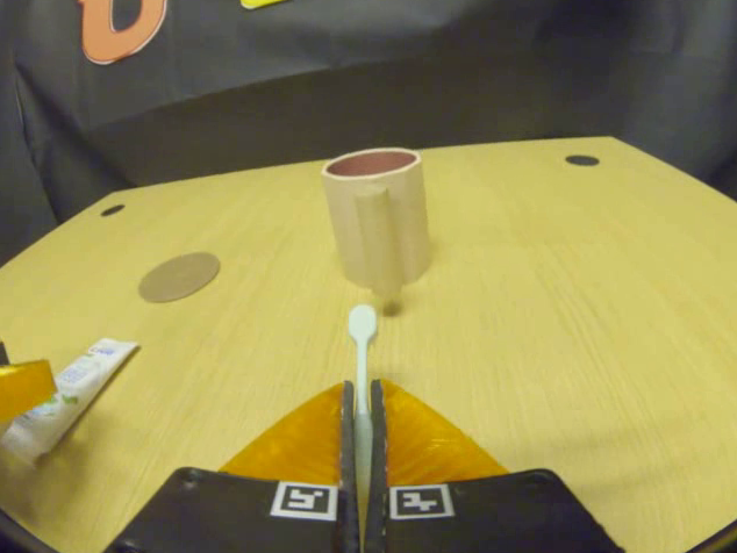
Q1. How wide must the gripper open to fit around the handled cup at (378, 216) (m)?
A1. Looks like 0.074 m.

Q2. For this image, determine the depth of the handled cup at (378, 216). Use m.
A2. The handled cup at (378, 216) sits about 0.241 m away.

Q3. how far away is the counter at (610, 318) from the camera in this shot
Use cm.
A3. Roughly 21.5 cm.

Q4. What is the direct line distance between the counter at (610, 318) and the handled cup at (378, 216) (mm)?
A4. Looks like 185 mm.

